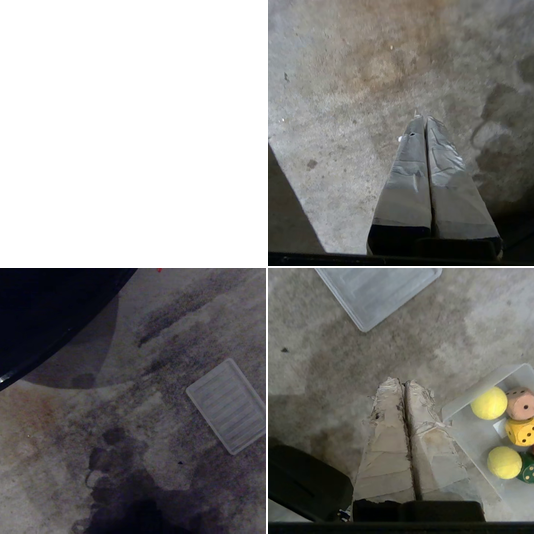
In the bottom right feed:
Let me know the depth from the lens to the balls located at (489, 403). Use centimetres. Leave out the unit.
42.4

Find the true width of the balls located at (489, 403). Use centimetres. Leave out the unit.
6.2

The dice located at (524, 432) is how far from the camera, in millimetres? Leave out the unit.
442

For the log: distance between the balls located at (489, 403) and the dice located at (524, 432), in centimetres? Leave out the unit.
9.3

